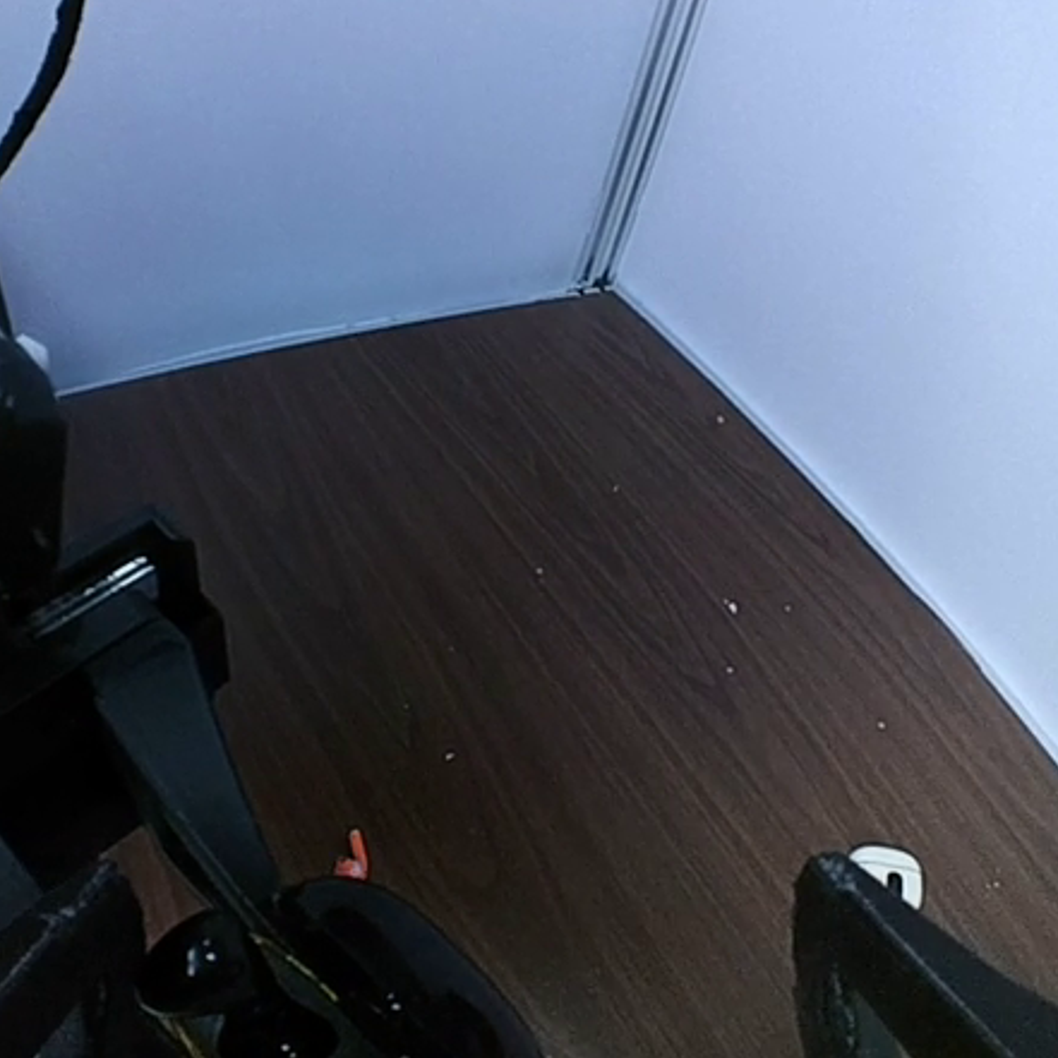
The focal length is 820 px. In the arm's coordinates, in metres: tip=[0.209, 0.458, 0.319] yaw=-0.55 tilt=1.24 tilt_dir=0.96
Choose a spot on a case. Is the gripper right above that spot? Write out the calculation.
Case: pixel (375, 968)
Going straight down, the gripper lands at: (447, 947)
Error right in the image ≈ -0.010 m
Error up in the image ≈ -0.004 m
Image right, in the arm's axes = (cos(yaw), sin(yaw)) = (cos(-0.55), sin(-0.55)) = (0.853, -0.523)
Image up, in the arm's axes = (-sin(yaw), cos(yaw)) = (0.523, 0.853)
Move = error right × image right + error up × image up = -0.010 × (0.853, -0.523) + (-0.004) × (0.523, 0.853) = (-0.011, 0.002) m
New position = tip + move = (0.209, 0.458) + (-0.011, 0.002) = (0.198, 0.460) m
Distance to move = √((-0.011)² + 0.002²) = 0.011 m
Lined up (within 0.02 m)? 0.011 < 0.02, so yes
